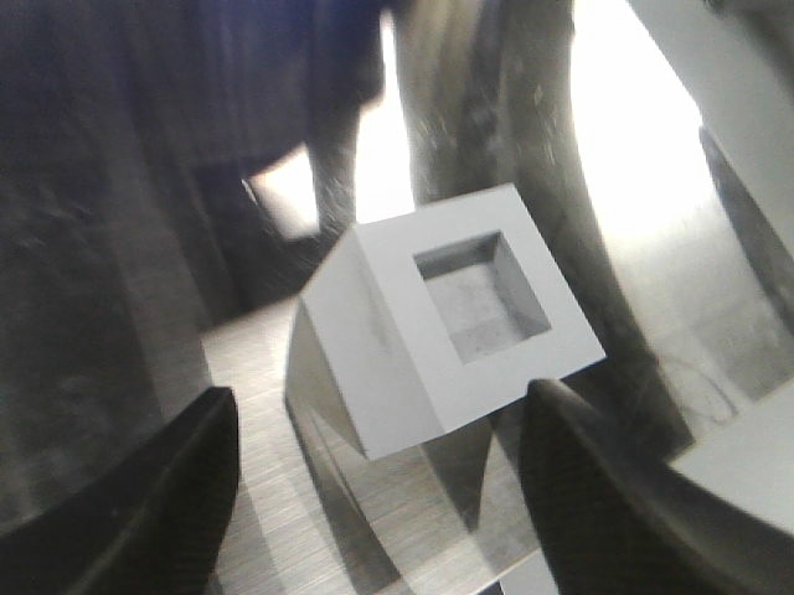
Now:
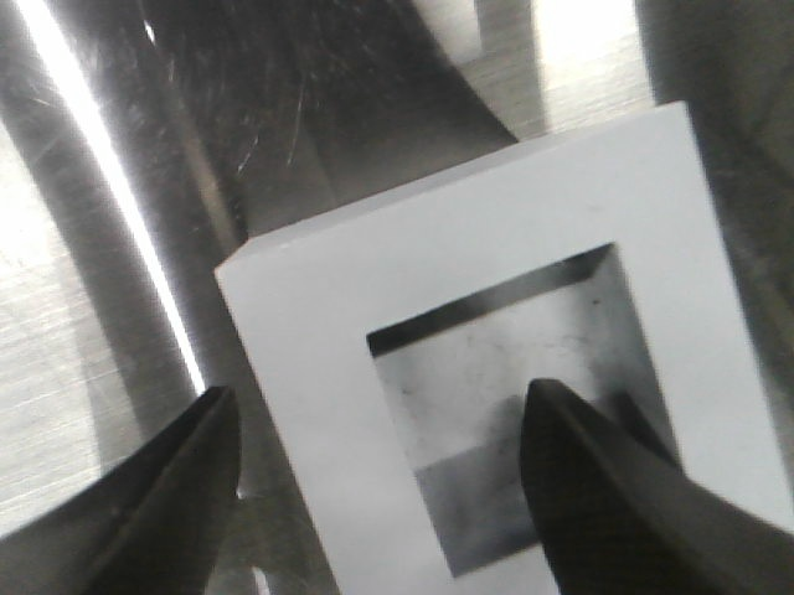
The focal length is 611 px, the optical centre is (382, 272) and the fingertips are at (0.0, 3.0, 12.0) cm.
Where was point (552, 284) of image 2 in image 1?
[476, 262]
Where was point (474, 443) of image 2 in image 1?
[459, 329]
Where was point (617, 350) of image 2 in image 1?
[510, 289]
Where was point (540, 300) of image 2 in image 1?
[473, 268]
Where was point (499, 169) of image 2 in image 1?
[449, 201]
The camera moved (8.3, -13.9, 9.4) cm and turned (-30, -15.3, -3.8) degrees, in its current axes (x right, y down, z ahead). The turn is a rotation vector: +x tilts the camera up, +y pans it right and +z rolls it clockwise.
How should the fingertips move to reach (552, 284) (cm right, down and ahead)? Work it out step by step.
In image 1: (476, 262)
Lens distortion: small
With the camera's turn undone = (476, 262) rotated by (30, 15.3, 3.8) degrees = (705, -100)
Parallax in y = -100 - 284 = -384 px
Pixels from centre = -100 - 272 = -372 px
Depth = (focal length · move down - pixels from centre · move ahead) / parallax = (611 · (-13.9) - (-372) · 9.4) / (-384) = (-8492.9 - (-3496.8)) / (-384) = -4996.1 / (-384) = 13.0 cm
Right of the camera = (x - centre x) · depth / focal length = (552 - 382) · 13.0 / 611 = 3.6 cm
Down from the camera = (y - centre y) · depth / focal length = (284 - 272) · 13.0 / 611 = 0.3 cm
Offset = (right, down, depth) - fingertips = (3.6, 0.3, 13.0) - (0.0, 3.0, 12.0) = (3.6, -2.7, 1.0) cm
Between the fingers? no
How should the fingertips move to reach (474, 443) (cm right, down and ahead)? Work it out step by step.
In image 1: (459, 329)
Lens distortion: small
With the camera's turn undone = (459, 329) rotated by (30, 15.3, 3.8) degrees = (663, -7)
Parallax in y = -7 - 443 = -450 px
Pixels from centre = -7 - 272 = -279 px
Depth = (focal length · move down - pixels from centre · move ahead) / parallax = (611 · (-13.9) - (-279) · 9.4) / (-450) = (-8492.9 - (-2622.6)) / (-450) = -5870.3 / (-450) = 13.0 cm
Right of the camera = (x - centre x) · depth / focal length = (474 - 382) · 13.0 / 611 = 2.0 cm
Down from the camera = (y - centre y) · depth / focal length = (443 - 272) · 13.0 / 611 = 3.6 cm
Offset = (right, down, depth) - fingertips = (2.0, 3.6, 13.0) - (0.0, 3.0, 12.0) = (2.0, 0.6, 1.0) cm
Between the fingers? maybe
